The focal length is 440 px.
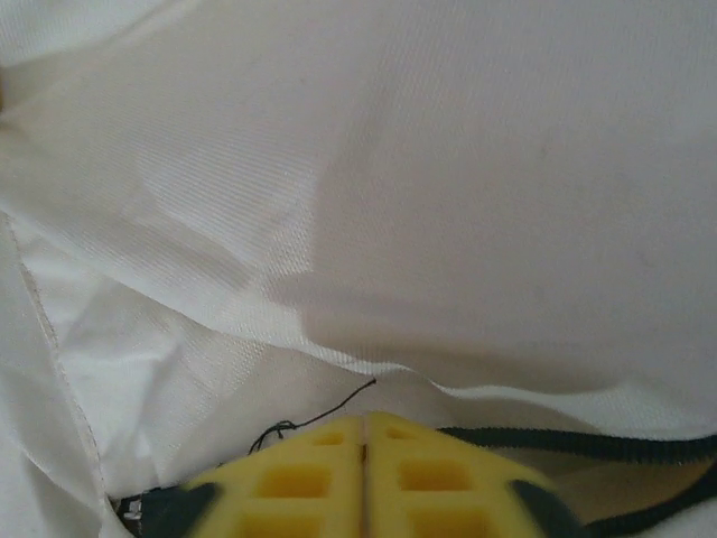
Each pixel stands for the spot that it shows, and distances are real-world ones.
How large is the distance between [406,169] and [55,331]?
0.428ft

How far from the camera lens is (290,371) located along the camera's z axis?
0.416 ft

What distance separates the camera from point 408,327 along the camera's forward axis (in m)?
0.120

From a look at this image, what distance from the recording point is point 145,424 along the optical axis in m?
0.148

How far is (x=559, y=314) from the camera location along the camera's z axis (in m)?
0.114

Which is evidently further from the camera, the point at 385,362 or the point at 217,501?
the point at 385,362

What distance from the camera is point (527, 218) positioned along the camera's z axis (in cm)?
11.4

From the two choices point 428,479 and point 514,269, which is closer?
point 428,479

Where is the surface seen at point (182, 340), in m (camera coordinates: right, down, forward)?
(-0.058, 0.023, 0.141)

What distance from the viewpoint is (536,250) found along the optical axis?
11.5cm

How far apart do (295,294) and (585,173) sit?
0.083 meters

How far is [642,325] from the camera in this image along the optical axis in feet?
0.365

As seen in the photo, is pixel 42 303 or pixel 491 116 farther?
pixel 42 303

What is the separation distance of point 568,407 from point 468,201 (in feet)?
0.200

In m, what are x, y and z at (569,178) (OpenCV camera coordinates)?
(0.054, -0.024, 0.113)

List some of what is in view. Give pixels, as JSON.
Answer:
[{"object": "black strap", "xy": [583, 443]}]

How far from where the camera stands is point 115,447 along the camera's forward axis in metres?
0.152

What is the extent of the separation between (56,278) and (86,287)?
1.2 cm
